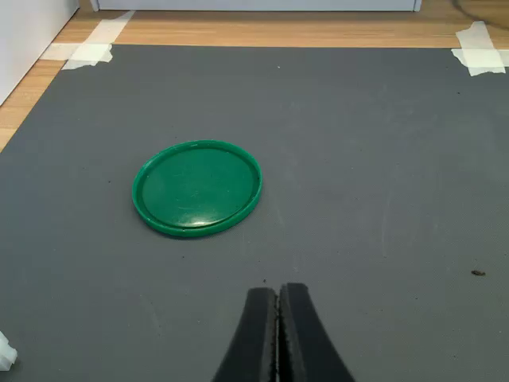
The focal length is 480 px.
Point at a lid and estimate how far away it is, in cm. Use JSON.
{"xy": [197, 189], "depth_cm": 32.7}
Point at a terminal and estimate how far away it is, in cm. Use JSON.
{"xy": [5, 352], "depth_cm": 24.2}
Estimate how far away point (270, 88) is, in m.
0.417
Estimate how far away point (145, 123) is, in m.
0.389
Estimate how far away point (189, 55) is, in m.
0.463
